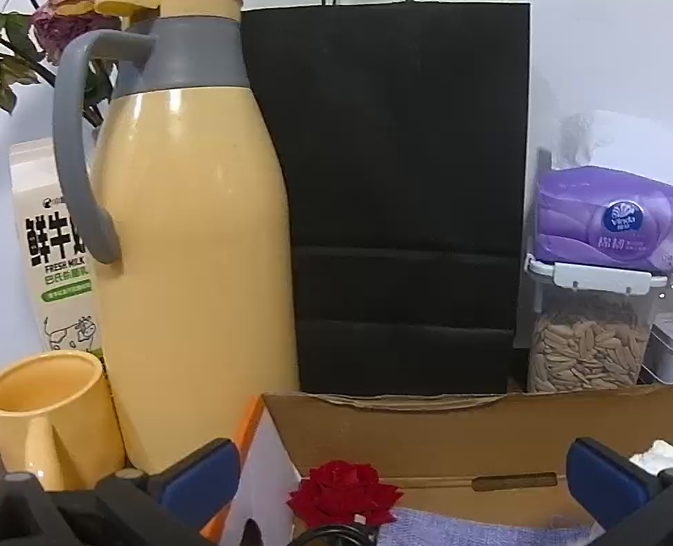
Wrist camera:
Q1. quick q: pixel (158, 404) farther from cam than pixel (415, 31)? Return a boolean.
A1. false

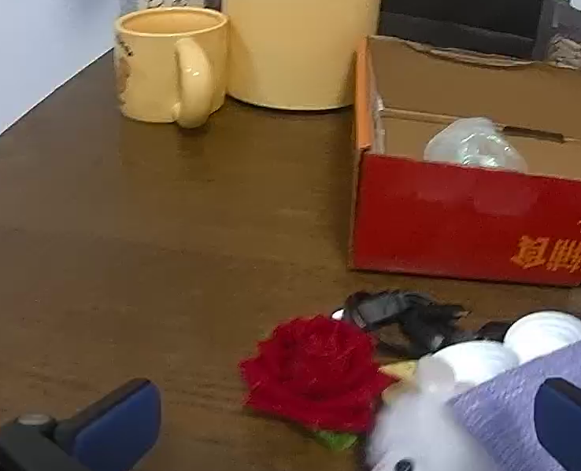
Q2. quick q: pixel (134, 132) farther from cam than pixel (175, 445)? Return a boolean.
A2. true

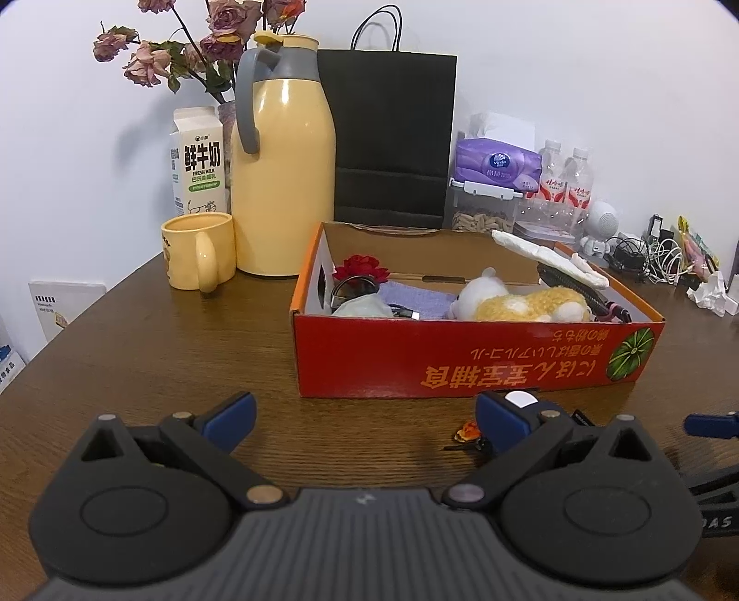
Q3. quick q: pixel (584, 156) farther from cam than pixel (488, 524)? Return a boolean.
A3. true

